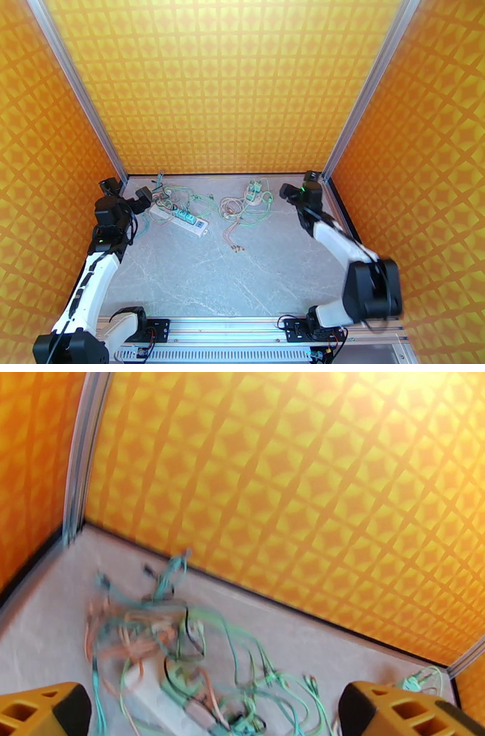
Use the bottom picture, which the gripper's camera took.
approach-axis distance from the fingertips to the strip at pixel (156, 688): 16.1 cm
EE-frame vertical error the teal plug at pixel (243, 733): down 22.2 cm
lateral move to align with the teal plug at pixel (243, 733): right 3.5 cm
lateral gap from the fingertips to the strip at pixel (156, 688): left 6.8 cm
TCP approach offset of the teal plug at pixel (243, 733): 9.9 cm
